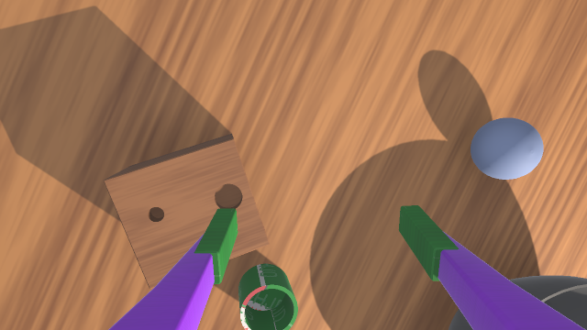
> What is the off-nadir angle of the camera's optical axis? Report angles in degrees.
14
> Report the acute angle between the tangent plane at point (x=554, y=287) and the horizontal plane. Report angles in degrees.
82
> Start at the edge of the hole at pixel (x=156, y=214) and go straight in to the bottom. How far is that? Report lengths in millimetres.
7
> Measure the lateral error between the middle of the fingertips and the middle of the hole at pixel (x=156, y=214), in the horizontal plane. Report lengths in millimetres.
72
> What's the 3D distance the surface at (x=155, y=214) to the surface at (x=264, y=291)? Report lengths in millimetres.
101
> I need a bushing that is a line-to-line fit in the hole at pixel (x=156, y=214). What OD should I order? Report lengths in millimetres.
8
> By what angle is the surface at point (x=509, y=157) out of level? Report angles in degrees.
37
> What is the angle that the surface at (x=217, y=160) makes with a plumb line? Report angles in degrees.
90
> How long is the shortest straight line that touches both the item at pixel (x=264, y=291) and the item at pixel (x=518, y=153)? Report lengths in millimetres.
153
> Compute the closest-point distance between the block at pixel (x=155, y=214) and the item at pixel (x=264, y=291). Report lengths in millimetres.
31
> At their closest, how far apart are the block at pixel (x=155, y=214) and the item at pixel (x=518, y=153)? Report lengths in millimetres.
153
